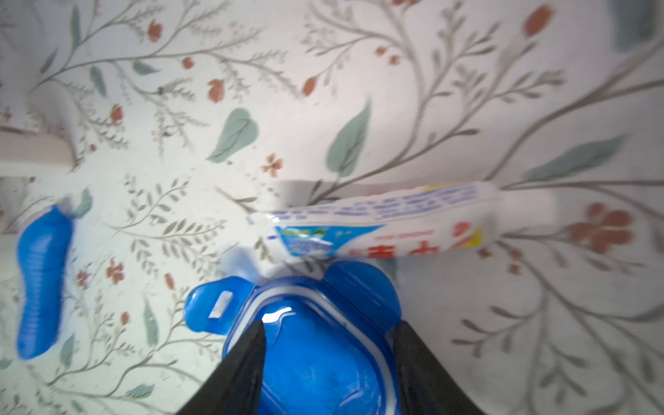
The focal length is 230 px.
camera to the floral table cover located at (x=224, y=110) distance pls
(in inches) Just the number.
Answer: 4.8
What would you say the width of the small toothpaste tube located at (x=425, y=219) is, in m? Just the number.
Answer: 0.024
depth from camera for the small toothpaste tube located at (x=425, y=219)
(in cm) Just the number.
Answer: 8.0
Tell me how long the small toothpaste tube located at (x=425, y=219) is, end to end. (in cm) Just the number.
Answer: 11.8
